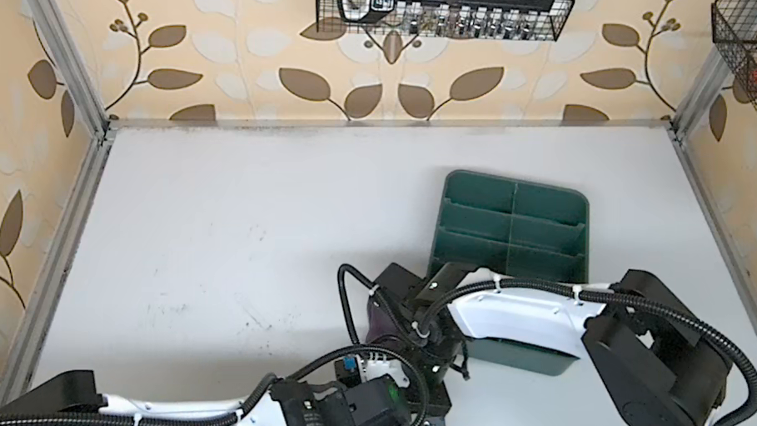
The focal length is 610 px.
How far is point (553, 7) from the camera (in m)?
0.859
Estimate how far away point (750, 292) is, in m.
1.040
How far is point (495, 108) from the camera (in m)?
1.234
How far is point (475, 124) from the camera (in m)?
1.231
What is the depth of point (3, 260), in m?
0.963
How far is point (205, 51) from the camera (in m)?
1.132
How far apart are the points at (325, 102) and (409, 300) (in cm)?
57.2
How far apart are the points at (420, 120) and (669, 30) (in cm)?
48.1
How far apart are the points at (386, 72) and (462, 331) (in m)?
0.627
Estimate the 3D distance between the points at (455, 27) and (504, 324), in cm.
47.5
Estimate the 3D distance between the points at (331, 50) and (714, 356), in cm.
80.2
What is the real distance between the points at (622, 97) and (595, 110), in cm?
5.7
